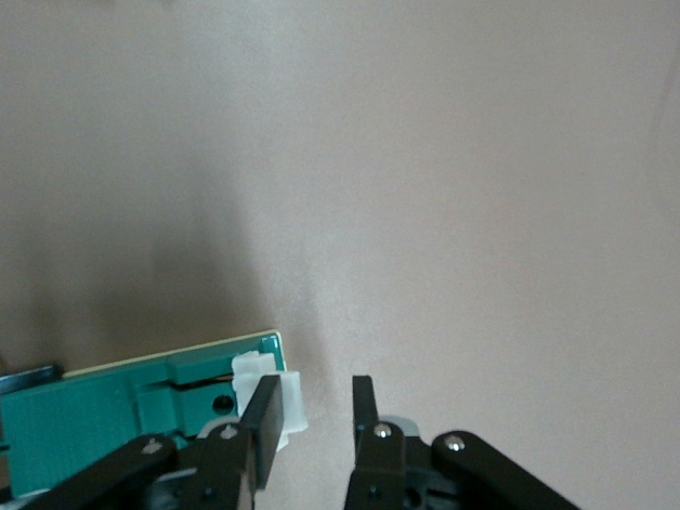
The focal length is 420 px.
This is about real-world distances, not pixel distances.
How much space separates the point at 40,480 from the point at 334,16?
28.2 cm

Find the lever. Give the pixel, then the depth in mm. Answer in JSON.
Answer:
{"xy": [299, 404], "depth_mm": 169}

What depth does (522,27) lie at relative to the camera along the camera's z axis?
286 mm

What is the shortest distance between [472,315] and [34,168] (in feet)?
0.838

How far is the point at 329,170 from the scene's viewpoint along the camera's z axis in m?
0.246

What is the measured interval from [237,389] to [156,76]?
17.5 cm

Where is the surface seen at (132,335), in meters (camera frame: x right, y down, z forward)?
(-0.107, 0.041, 0.215)

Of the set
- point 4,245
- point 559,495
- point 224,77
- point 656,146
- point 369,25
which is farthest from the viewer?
point 656,146

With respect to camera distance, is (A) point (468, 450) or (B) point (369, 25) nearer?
(A) point (468, 450)

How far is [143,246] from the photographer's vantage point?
220 mm

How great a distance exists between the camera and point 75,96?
0.721 feet

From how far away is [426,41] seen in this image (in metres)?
0.268

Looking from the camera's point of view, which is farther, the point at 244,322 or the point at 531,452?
the point at 531,452

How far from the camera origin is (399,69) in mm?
262

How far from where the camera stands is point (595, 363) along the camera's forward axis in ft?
0.897

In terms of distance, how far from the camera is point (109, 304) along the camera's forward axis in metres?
0.214

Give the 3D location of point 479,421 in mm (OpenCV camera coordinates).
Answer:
(84, 101, 252)

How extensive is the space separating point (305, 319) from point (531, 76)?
223 mm
